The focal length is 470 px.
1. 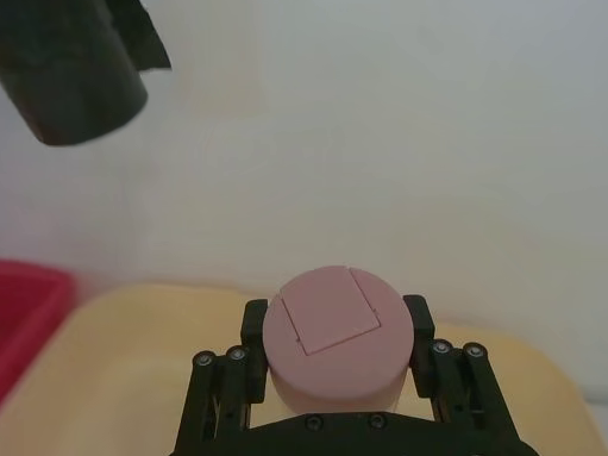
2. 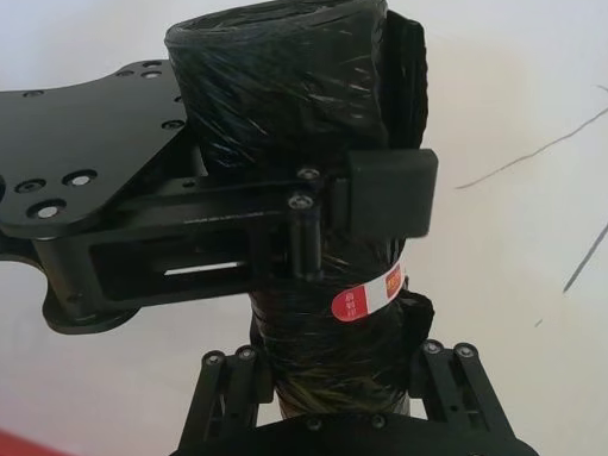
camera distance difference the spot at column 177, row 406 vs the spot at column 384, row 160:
230mm
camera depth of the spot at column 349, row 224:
99mm
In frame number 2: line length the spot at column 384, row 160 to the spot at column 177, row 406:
286mm
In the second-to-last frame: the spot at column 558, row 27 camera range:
254mm
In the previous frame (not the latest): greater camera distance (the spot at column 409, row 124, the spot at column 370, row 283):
the spot at column 409, row 124
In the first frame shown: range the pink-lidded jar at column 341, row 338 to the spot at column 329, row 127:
174mm
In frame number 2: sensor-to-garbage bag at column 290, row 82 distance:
95mm
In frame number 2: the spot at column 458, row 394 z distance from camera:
134mm
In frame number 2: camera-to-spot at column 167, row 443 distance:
335mm
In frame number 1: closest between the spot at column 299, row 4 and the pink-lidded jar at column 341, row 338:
the pink-lidded jar at column 341, row 338
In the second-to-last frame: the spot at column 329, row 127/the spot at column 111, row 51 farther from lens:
the spot at column 329, row 127
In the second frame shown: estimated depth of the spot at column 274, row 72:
94mm
